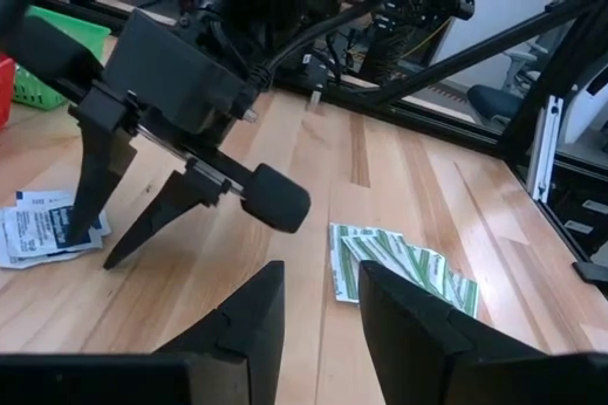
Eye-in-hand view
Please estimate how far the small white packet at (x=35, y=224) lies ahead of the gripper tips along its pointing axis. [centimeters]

~12.1 centimeters

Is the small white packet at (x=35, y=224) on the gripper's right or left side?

left

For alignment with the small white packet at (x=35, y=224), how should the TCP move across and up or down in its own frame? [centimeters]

16.9 centimeters left / 3.0 centimeters down

